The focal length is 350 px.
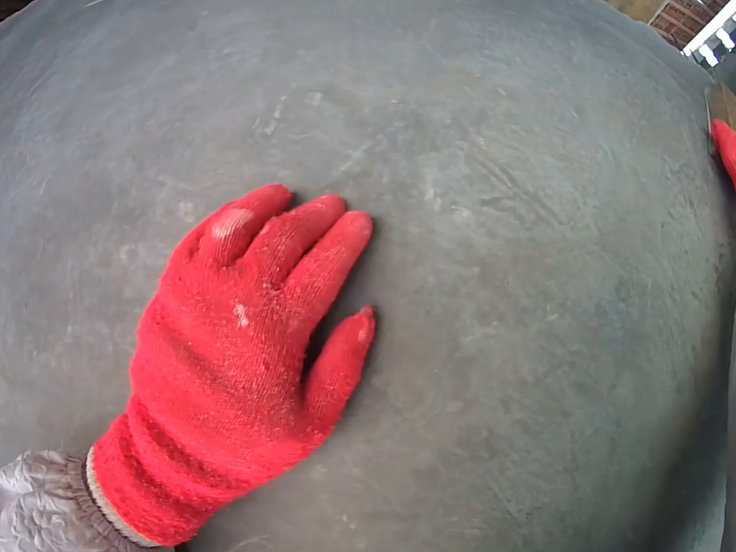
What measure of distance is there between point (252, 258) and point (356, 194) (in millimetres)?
79

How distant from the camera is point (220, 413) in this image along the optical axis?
4.44 inches

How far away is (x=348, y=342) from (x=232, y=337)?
5.2cm

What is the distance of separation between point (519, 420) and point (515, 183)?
142 mm

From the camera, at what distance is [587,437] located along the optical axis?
165 mm

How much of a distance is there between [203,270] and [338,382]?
0.073 metres

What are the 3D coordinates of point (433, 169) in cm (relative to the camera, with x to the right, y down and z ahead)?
(3.8, -6.4, 20.1)

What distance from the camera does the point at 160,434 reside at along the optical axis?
0.360 ft

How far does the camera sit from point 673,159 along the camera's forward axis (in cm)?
22.8

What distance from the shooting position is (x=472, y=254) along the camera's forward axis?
18.9 cm

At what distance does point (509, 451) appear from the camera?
6.35 inches

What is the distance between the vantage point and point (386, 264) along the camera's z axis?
0.184 meters

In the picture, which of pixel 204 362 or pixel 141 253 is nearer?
pixel 204 362

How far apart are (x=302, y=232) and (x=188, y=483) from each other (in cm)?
11.6

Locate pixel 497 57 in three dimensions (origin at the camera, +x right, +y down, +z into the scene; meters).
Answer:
(0.102, -0.180, 0.232)

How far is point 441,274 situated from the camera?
185 mm

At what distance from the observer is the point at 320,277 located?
0.146 m

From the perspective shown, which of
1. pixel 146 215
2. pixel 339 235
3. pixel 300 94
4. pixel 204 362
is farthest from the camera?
pixel 300 94

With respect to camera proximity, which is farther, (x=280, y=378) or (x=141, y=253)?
(x=141, y=253)

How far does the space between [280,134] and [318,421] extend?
16.4 centimetres

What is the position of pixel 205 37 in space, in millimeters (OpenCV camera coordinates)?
(-138, -199, 222)

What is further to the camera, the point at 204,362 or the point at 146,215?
the point at 146,215

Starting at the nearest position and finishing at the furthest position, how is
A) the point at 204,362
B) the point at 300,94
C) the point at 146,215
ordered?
the point at 204,362 → the point at 146,215 → the point at 300,94
